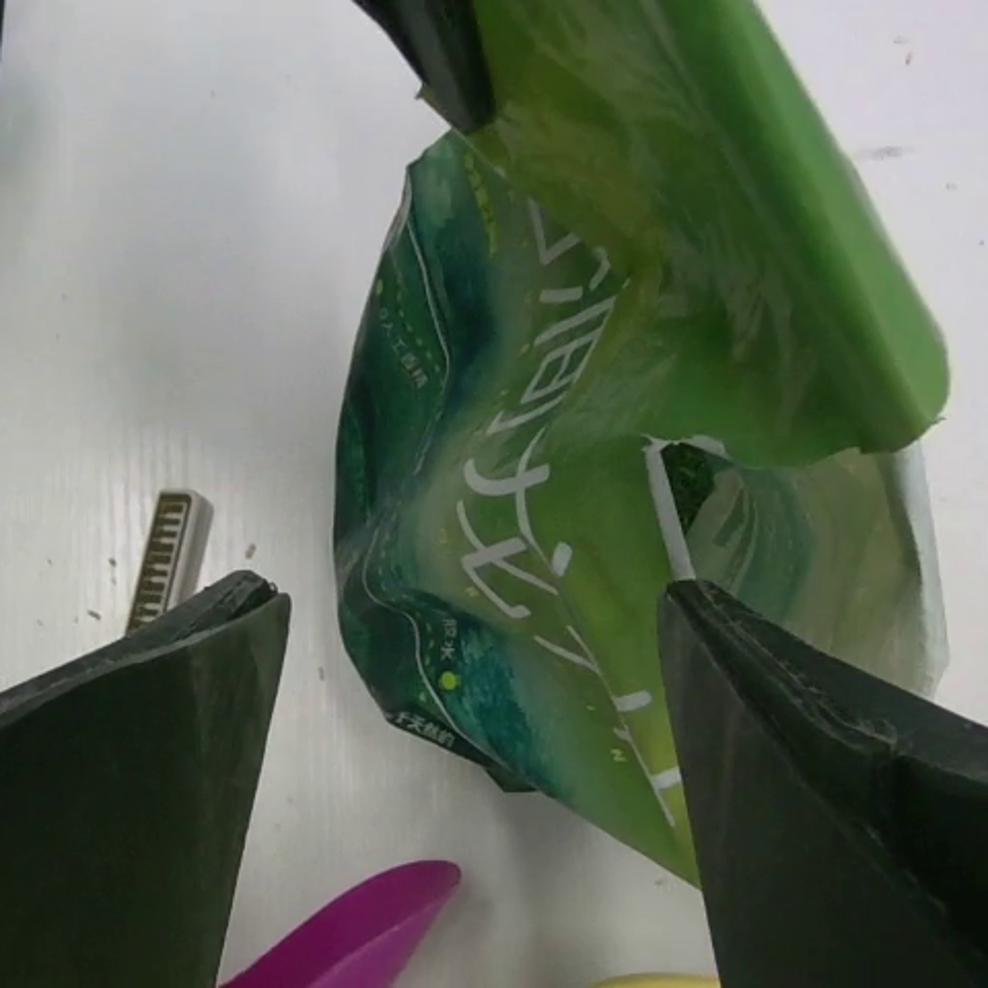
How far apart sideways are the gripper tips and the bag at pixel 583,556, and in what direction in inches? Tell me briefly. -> 0.8 inches to the right to line up with the bag at pixel 583,556.
